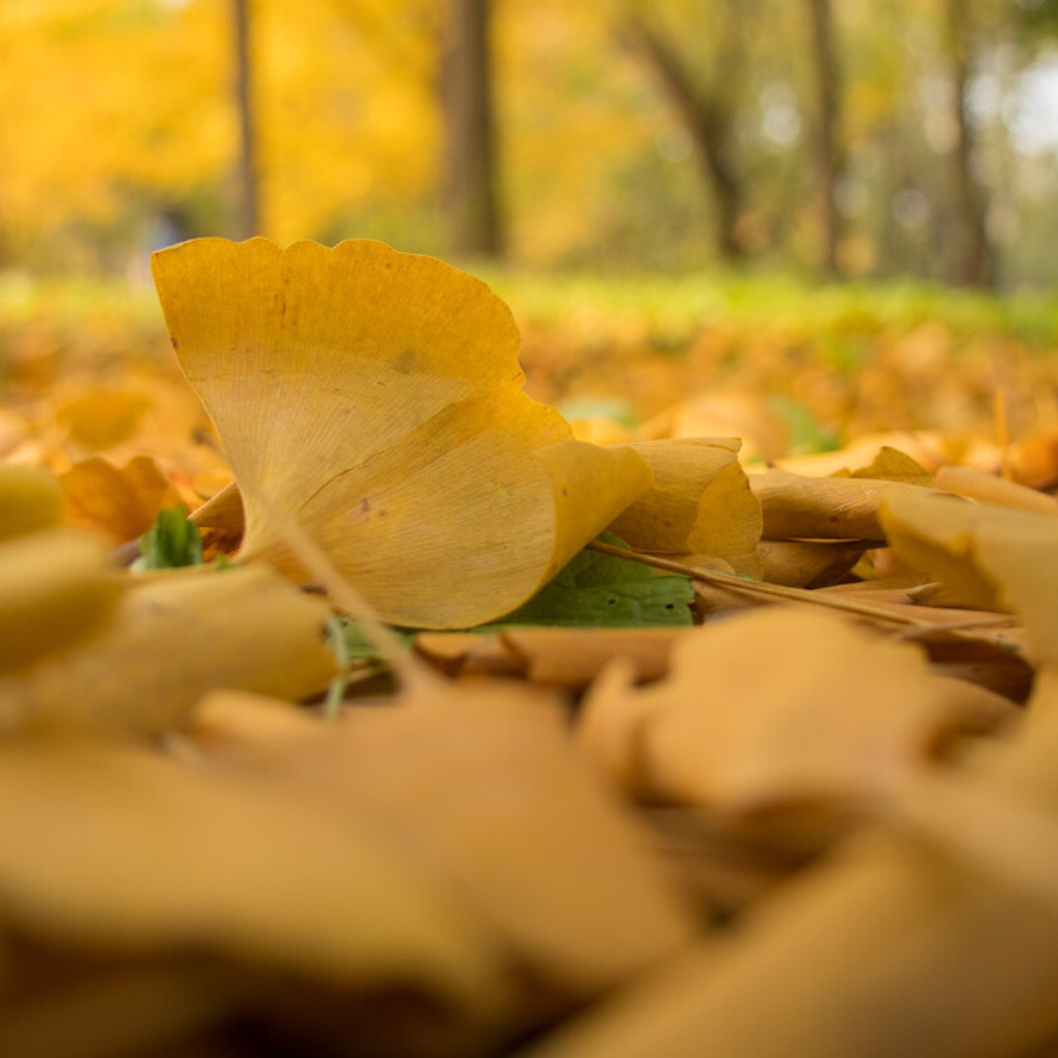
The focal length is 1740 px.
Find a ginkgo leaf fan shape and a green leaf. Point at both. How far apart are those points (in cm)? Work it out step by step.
Ginkgo leaf fan shape: at (387, 425), depth ≈ 24.2 cm
Green leaf: at (606, 596), depth ≈ 25.7 cm
Offset across the image ≈ 3.9 cm
Depth offset = 25.7 - 24.2 = 1.5 cm
Total distance = √(offset across the image² + depth offset²) = √(3.9² + 1.5²) = 4.2 cm
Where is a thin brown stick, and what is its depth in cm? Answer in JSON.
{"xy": [786, 590], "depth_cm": 25.2}
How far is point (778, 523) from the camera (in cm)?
29.1
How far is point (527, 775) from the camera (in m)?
0.174
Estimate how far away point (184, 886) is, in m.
0.148
